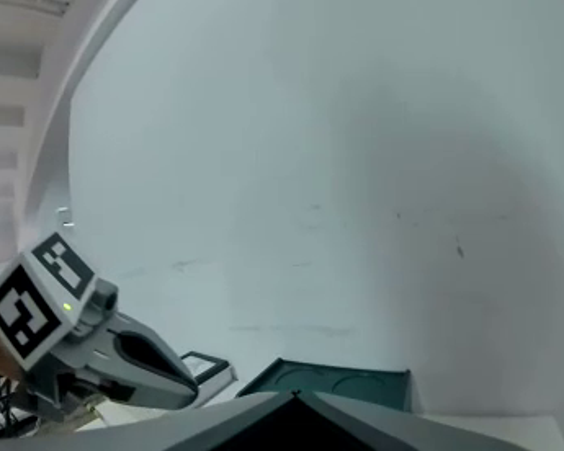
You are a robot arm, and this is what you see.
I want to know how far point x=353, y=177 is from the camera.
about 360 millimetres

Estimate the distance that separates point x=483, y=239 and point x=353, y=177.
about 198 millimetres

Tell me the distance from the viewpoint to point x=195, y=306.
about 556 millimetres

